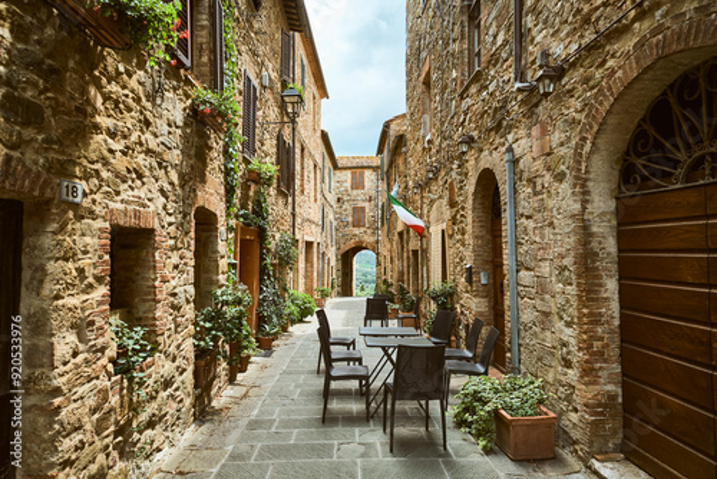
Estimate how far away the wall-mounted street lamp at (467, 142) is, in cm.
612.1
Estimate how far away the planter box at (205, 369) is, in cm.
430.9
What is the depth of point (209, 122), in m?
4.332
